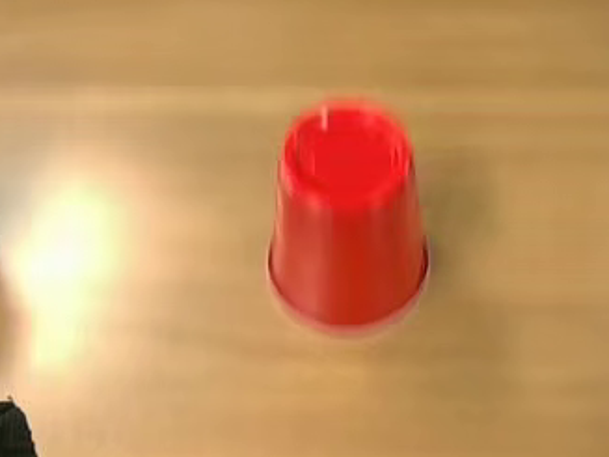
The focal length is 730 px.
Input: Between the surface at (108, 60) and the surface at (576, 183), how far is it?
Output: 343mm
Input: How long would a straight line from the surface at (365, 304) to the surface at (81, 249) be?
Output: 184mm
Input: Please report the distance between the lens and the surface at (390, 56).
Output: 525mm
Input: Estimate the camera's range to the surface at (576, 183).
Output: 462mm
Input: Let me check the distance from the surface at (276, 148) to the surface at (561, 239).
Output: 196mm
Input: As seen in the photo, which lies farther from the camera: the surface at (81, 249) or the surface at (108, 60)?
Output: the surface at (108, 60)
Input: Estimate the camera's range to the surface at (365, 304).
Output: 398mm
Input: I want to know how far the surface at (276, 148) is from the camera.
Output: 490mm
